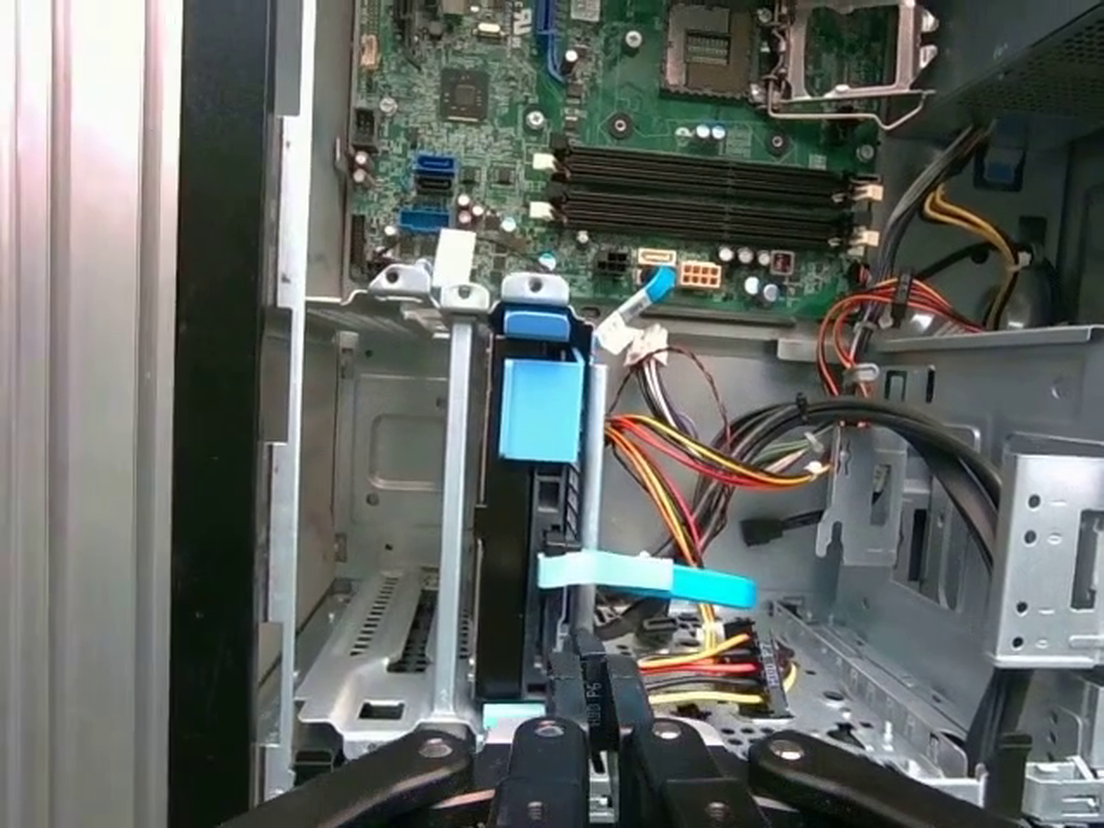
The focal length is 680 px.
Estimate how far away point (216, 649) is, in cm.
15.8
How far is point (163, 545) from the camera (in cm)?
32.5
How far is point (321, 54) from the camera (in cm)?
25.7
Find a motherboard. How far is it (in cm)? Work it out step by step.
Location: (589, 133)
Edges: (351, 143), (873, 162)
Span in the image = √((873 − 351)² + (162 − 143)²) = 522 px
Physical span ≈ 24.1 cm
Depth = focal length × physical span / span in the image = 680 × 24.1 / 522 = 31.4 cm
